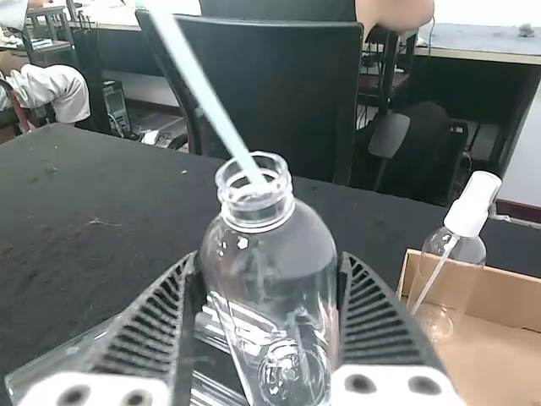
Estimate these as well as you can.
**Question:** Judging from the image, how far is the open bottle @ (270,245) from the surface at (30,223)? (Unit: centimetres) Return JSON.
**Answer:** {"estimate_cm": 41.6}

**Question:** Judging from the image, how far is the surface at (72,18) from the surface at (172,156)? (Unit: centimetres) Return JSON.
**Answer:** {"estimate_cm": 146.2}

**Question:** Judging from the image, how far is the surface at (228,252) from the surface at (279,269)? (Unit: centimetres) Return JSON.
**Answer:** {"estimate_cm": 1.6}

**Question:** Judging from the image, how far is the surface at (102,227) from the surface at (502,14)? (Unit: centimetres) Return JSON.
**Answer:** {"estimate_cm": 131.7}

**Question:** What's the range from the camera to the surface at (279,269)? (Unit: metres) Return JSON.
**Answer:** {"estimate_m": 0.109}

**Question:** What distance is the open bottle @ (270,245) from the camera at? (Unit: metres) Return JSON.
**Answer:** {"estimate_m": 0.109}

